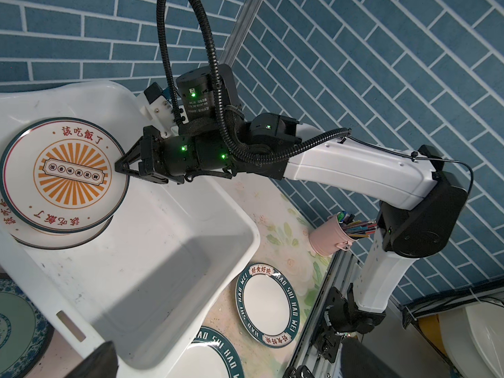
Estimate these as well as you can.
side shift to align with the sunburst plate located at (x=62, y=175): Left: 26.0 cm.
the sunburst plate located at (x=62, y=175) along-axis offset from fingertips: 29.7 cm.
